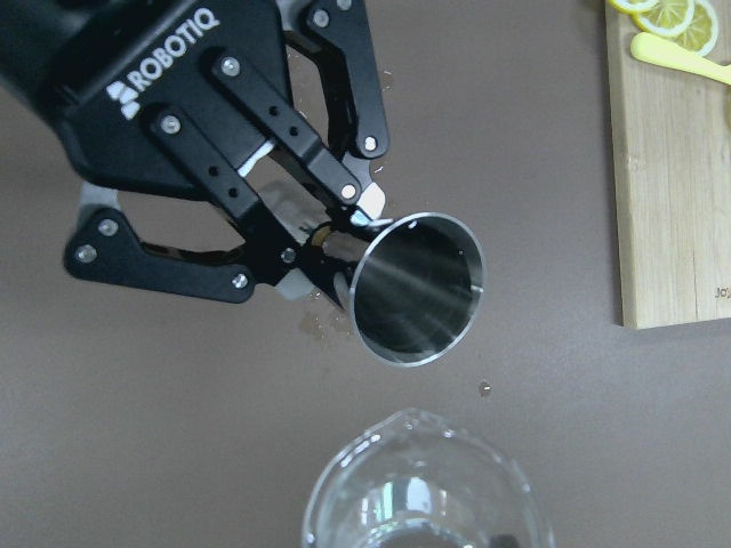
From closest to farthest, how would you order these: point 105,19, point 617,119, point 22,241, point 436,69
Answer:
1. point 105,19
2. point 22,241
3. point 436,69
4. point 617,119

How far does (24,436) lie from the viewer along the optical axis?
1.216ft

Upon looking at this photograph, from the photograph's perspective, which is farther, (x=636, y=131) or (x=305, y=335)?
(x=636, y=131)

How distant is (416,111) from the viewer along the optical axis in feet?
1.397

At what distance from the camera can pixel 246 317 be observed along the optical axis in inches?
15.83

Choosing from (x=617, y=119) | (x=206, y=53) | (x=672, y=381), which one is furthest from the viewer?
(x=672, y=381)

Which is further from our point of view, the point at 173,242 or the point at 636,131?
the point at 636,131

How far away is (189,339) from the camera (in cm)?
39.3

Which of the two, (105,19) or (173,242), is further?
(173,242)

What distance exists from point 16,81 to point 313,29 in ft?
0.292

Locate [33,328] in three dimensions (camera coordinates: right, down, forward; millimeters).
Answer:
(-234, 39, 370)

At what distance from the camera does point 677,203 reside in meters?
0.463

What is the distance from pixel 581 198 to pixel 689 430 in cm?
24.5

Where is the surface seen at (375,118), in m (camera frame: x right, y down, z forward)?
(0.003, -0.056, 0.191)

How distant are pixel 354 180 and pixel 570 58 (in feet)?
1.154

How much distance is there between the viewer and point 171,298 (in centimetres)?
39.0

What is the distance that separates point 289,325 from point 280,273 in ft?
0.738

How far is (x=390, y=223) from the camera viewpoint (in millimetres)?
155

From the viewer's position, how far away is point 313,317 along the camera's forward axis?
0.413 metres

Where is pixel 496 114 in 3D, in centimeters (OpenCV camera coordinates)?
(10.8, -13.2, 44.1)

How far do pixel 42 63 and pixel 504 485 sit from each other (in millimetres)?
446

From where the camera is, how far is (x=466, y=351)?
1.452ft

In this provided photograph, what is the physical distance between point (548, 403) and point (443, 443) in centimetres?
10.1
